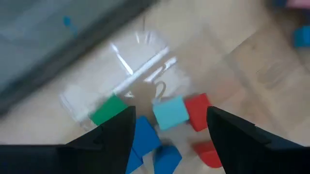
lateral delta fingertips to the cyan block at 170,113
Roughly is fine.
Right 7mm
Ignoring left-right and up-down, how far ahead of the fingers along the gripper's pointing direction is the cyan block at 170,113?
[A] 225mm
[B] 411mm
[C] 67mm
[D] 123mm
C
